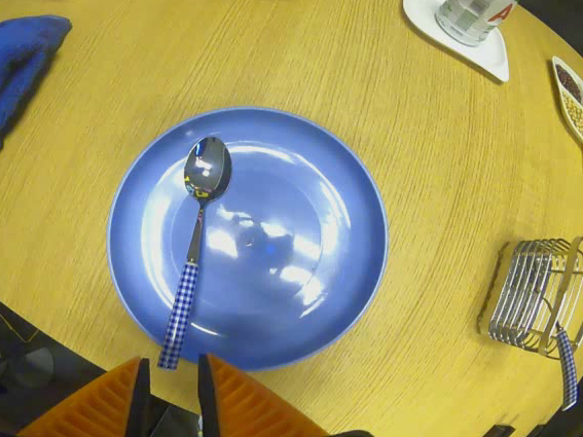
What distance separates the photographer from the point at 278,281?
0.255 metres

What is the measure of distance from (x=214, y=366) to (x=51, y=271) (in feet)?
0.705

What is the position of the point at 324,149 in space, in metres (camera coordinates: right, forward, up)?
(0.028, 0.261, 0.061)

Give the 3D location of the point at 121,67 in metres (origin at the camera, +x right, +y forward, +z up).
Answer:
(-0.156, 0.276, 0.180)

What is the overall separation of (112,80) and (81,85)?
0.118 ft

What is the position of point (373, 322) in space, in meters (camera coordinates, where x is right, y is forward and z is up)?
(0.074, 0.266, -0.095)

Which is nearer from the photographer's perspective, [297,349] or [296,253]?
[297,349]

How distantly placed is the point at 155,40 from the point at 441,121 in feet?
0.976

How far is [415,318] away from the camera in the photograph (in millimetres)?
269

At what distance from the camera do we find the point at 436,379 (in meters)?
0.261

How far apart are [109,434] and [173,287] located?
0.591 feet

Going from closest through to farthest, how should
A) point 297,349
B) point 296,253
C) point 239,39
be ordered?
point 297,349, point 296,253, point 239,39

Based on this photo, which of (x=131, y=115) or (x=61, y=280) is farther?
(x=131, y=115)

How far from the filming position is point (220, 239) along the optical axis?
256mm

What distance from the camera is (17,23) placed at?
0.785 feet

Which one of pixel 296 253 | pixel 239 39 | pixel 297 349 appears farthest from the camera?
pixel 239 39

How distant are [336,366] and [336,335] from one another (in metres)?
0.053

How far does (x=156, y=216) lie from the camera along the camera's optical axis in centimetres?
24.8

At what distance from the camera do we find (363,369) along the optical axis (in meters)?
0.258

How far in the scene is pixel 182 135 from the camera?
244mm

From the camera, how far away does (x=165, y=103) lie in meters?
0.274

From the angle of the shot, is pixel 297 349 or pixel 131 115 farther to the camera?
pixel 131 115

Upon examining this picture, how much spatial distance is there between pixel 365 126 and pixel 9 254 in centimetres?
36.3
